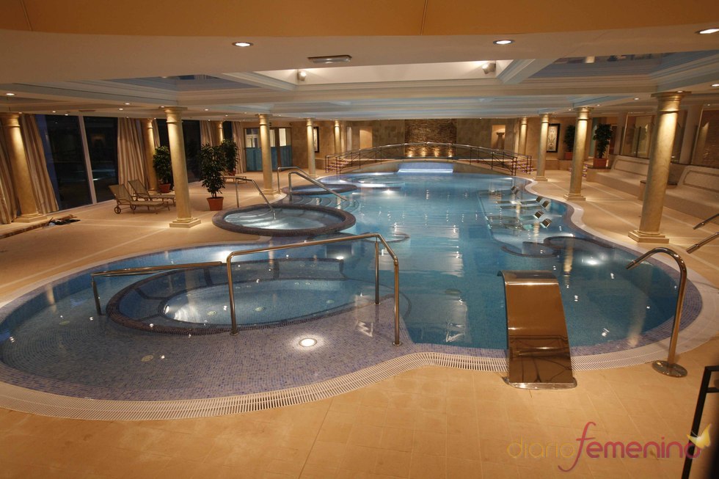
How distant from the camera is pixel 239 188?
58.5 feet

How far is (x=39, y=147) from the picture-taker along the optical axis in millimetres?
11734

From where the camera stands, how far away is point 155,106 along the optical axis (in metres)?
9.55

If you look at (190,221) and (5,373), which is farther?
(190,221)

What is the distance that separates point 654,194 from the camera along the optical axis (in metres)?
8.15

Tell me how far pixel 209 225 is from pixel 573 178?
11106 mm

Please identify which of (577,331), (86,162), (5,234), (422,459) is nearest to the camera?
(422,459)

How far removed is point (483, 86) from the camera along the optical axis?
7.95 metres

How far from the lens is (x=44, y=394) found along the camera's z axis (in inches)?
134

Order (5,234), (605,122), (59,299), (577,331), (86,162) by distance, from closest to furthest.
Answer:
(577,331) → (59,299) → (5,234) → (86,162) → (605,122)

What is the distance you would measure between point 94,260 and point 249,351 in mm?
5196

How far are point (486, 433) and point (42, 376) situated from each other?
392 centimetres

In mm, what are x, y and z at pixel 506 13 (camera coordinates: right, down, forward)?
(948, -1456, 2734)

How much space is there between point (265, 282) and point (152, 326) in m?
2.04

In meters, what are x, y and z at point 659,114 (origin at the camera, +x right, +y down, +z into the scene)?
(5.56, -2.31, 7.88)

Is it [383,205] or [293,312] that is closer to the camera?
[293,312]

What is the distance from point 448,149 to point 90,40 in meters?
26.1

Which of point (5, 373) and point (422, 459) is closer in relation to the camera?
point (422, 459)

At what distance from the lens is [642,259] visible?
3.99 metres

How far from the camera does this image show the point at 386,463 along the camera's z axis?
2629 millimetres

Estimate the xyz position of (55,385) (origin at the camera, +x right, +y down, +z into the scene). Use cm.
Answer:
(-253, 122, 353)

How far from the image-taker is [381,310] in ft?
16.3

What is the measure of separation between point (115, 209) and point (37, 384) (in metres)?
9.97
